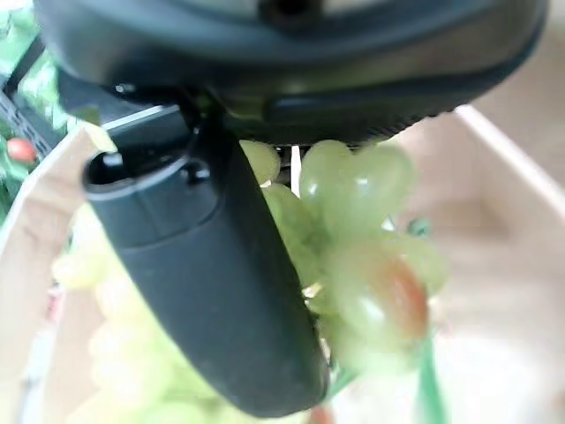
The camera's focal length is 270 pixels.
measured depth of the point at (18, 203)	0.31 metres
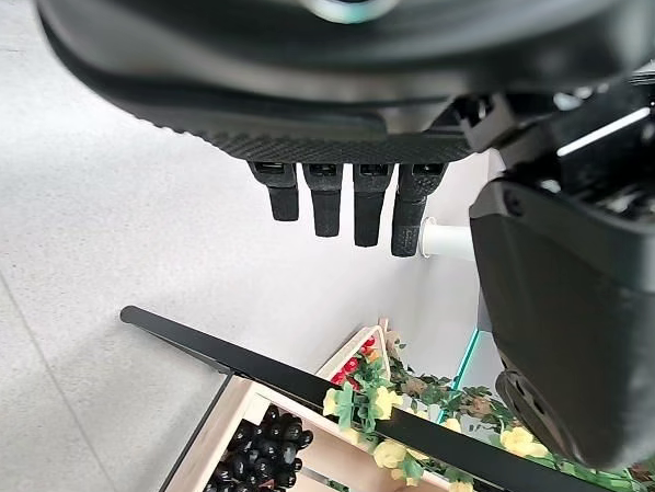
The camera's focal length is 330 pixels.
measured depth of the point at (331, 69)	0.05 metres
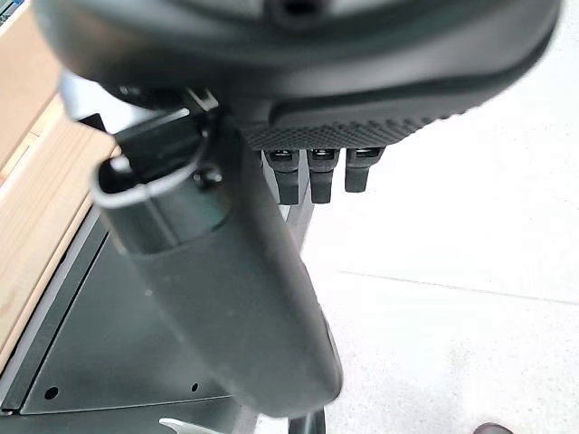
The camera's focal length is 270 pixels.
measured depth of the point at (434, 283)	0.47 metres
